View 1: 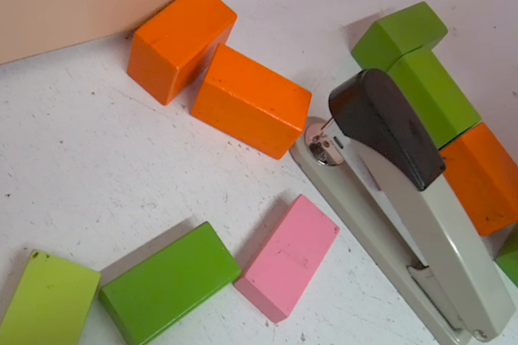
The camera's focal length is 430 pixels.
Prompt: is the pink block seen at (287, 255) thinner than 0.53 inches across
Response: No

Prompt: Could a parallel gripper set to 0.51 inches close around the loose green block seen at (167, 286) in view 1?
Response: No

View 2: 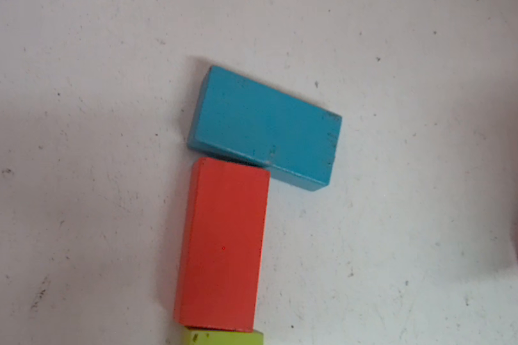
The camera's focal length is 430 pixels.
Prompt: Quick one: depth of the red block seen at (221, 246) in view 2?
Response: The camera is 6.3 inches from the red block seen at (221, 246) in view 2.

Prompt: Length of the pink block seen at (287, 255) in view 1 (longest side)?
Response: Approximately 2.4 inches.

